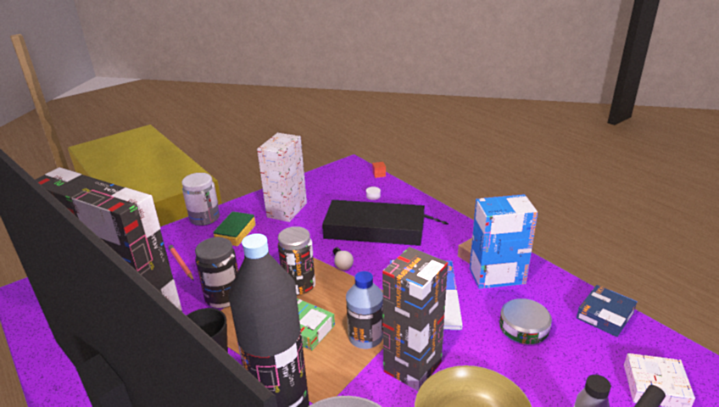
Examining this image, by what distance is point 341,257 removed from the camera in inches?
43.50

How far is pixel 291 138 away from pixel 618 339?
77.1 centimetres

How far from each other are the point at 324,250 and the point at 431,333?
411 millimetres

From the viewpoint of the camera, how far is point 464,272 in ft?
3.640

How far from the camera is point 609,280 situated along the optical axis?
247.7 centimetres

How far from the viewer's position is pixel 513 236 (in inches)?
39.72

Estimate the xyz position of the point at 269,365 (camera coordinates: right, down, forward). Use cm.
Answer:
(-12.0, 21.5, 73.6)

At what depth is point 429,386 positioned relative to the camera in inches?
33.04

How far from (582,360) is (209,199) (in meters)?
0.831

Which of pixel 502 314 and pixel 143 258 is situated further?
pixel 502 314

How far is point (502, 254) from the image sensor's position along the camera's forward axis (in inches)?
40.46

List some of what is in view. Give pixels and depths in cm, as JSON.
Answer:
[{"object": "bottle", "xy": [269, 324], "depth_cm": 70.0}, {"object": "box", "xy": [606, 310], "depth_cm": 96.5}, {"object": "can", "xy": [525, 321], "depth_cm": 93.8}]

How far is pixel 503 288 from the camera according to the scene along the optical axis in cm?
106.4

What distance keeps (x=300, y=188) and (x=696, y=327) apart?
5.982 ft

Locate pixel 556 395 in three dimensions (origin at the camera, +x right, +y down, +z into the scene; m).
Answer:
(0.303, 0.295, 0.850)

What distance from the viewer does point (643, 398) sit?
675 mm

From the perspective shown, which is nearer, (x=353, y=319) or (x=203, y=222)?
(x=353, y=319)

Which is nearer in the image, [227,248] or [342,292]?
[227,248]
